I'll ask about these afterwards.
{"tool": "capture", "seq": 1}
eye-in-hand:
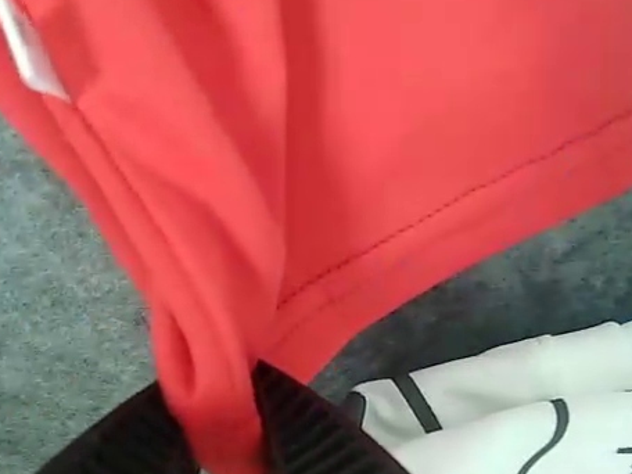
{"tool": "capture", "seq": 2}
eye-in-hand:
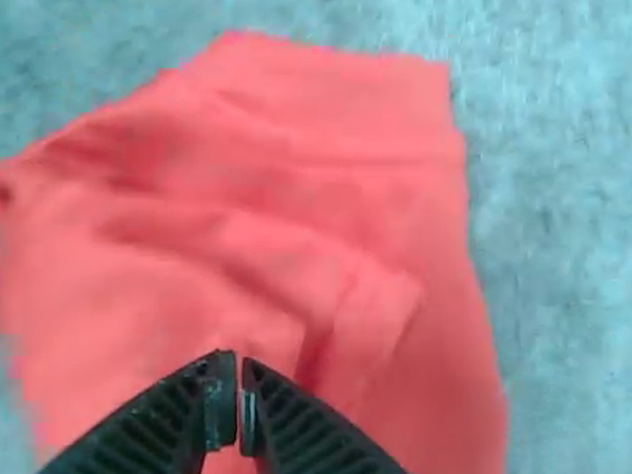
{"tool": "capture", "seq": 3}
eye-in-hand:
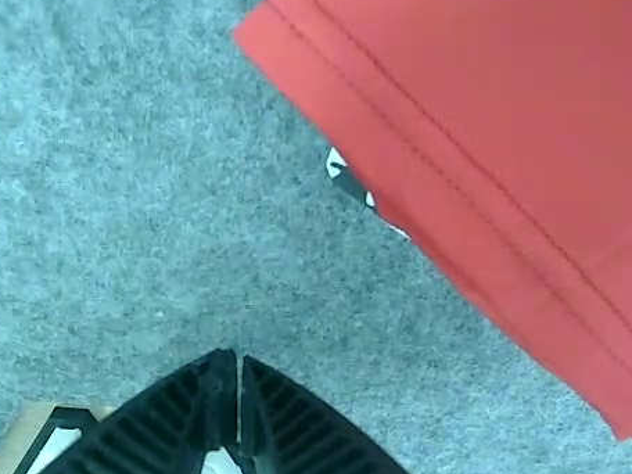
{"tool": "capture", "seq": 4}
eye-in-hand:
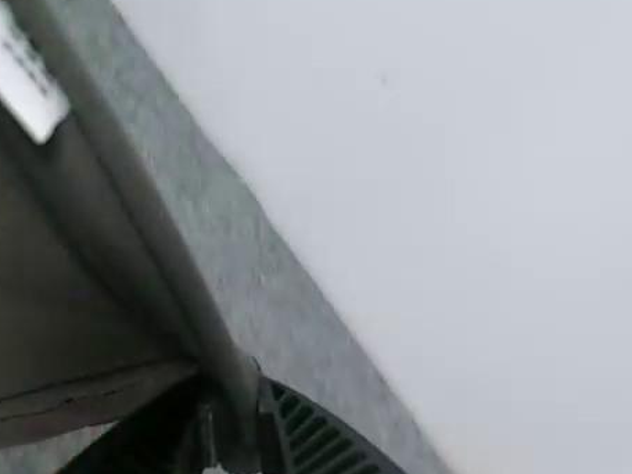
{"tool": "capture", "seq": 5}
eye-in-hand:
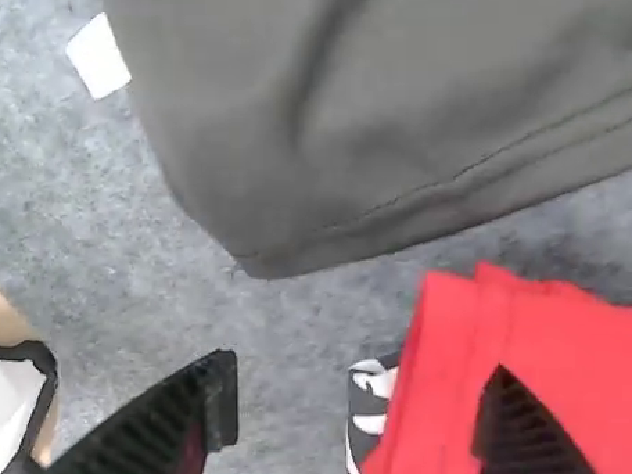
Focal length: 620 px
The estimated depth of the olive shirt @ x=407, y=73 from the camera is 16.6 centimetres.
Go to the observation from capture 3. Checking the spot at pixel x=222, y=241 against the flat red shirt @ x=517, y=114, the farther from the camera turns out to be the spot at pixel x=222, y=241.
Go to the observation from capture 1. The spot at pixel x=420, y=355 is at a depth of 19.6 centimetres.
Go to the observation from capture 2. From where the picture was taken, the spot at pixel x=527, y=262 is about 19.1 centimetres away.
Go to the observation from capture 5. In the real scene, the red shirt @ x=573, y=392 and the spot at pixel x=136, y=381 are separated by 15.1 centimetres, point to point.
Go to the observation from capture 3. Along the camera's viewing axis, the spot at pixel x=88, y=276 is 21.4 centimetres out.
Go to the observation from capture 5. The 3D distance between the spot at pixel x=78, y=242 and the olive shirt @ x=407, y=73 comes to 11.6 centimetres.
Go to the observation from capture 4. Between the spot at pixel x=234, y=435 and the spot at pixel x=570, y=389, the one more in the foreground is the spot at pixel x=234, y=435.
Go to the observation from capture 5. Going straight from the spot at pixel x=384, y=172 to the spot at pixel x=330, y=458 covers 11.5 centimetres.
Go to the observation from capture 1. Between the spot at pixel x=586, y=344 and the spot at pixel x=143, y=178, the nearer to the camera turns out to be the spot at pixel x=143, y=178.
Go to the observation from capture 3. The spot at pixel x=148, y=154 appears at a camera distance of 19.8 centimetres.
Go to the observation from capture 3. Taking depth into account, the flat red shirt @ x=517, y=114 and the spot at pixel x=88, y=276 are 14.7 centimetres apart.
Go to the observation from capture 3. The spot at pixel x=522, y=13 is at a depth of 15.8 centimetres.
